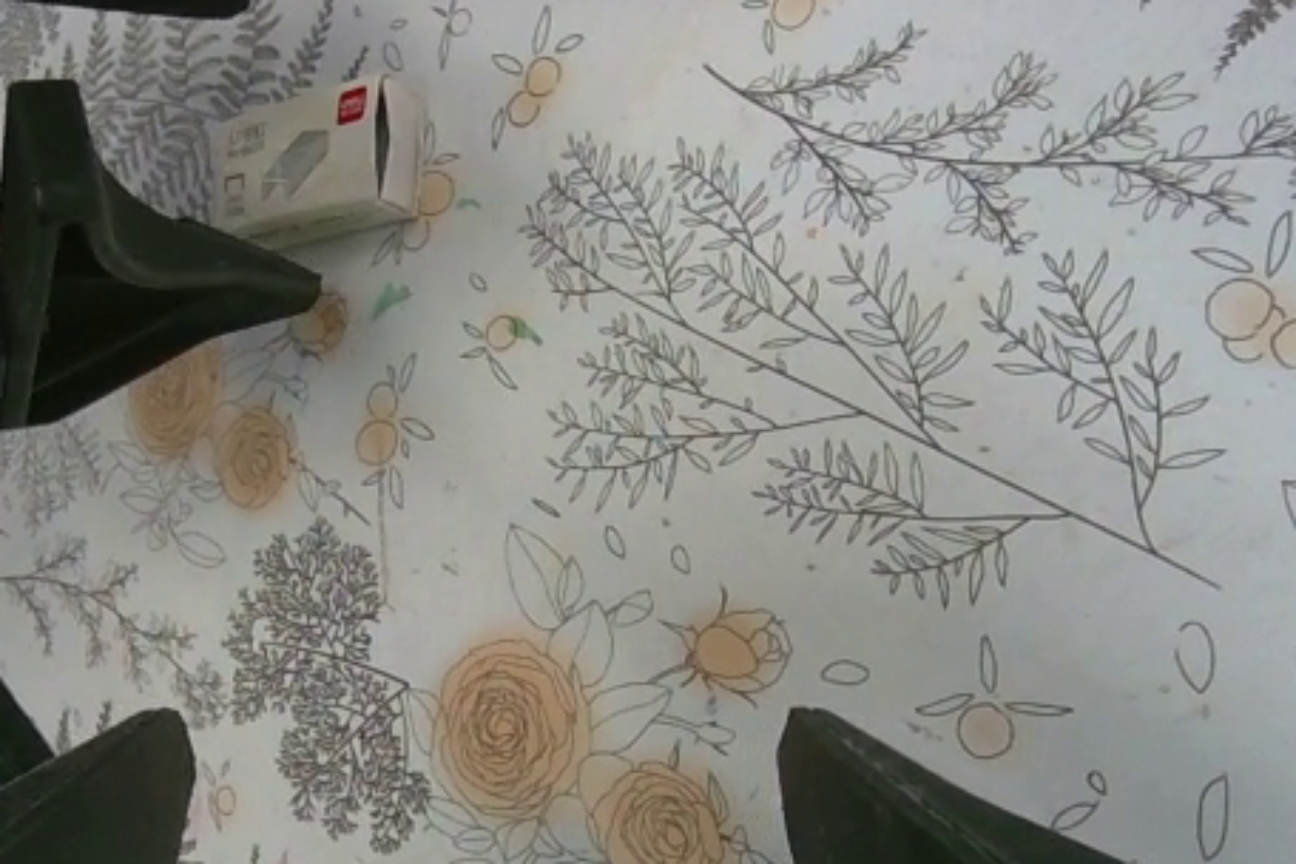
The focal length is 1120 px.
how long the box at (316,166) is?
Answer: about 0.053m
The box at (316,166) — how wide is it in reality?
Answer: about 0.033m
